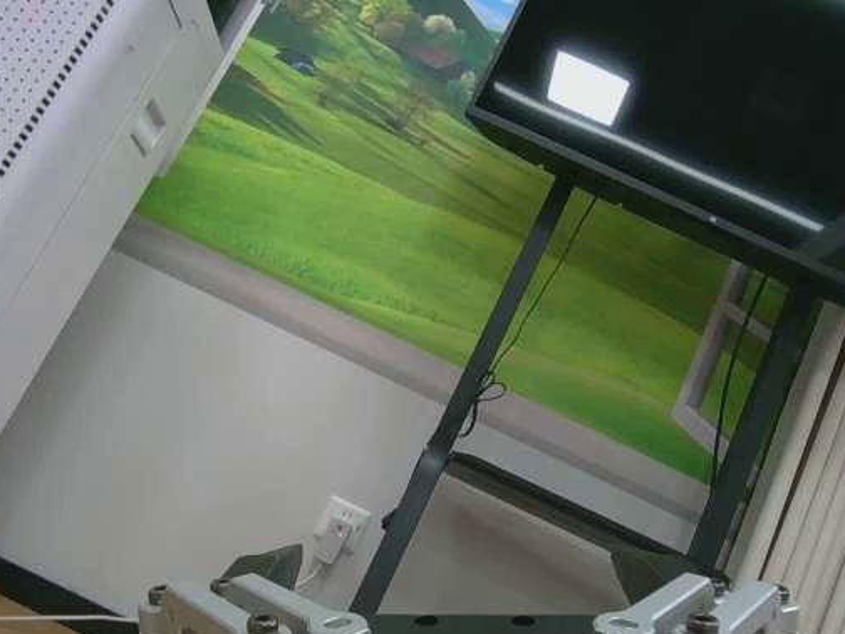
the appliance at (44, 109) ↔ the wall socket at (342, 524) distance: 80.5cm
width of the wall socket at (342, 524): 8.4cm
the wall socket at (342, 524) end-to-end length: 12.3cm
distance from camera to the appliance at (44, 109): 84.9cm
